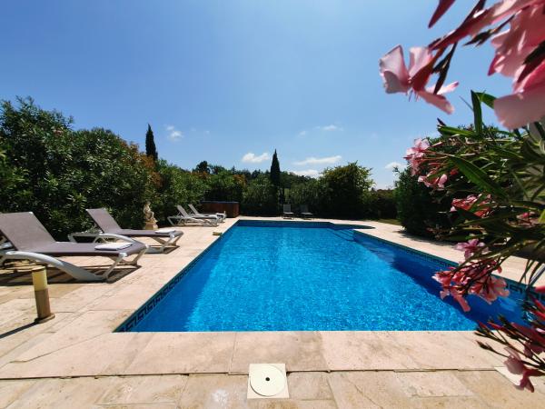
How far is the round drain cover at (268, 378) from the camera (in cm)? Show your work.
Edge pixels: (248, 380), (287, 380)
True span ≈ 34.1 cm
Span in the image = 287 - 248 = 39 px
Focal length ≈ 240 px
Depth = focal length · true span / span in the image = 240 · 34.1 / 39 = 209.8 cm
